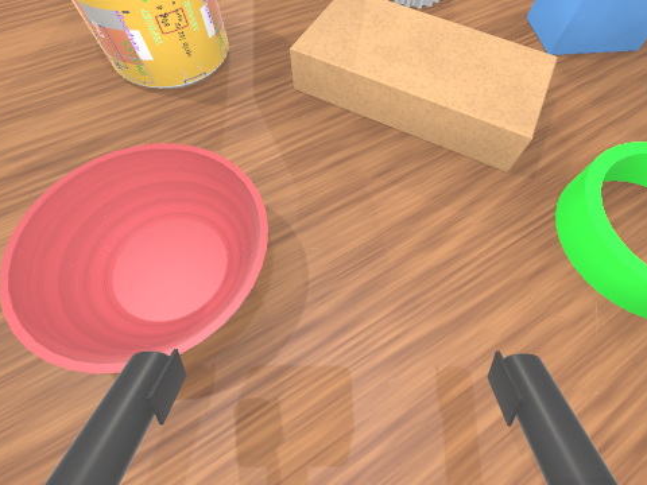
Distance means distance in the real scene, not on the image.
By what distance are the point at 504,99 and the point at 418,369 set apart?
0.486 feet

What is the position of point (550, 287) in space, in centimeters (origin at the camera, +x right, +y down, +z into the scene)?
(11.3, 2.2, 16.0)

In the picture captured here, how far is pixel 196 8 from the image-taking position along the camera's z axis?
19.2cm

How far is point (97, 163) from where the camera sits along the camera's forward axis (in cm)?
15.7

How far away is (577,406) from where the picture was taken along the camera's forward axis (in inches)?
5.39

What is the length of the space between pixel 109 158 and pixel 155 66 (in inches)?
3.14

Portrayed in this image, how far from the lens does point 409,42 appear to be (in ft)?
0.649

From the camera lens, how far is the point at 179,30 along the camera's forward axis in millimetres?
193

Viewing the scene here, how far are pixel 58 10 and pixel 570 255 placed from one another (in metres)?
0.371

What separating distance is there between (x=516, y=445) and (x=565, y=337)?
0.054m

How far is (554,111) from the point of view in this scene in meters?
0.212

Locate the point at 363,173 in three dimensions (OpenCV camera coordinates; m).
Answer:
(0.024, -0.039, 0.192)

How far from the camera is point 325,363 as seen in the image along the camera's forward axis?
14.8 cm

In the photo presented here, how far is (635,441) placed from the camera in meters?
0.130

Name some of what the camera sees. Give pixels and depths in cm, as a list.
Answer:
- box (425,77): 18.5 cm
- block (596,24): 21.7 cm
- bowl (132,256): 16.8 cm
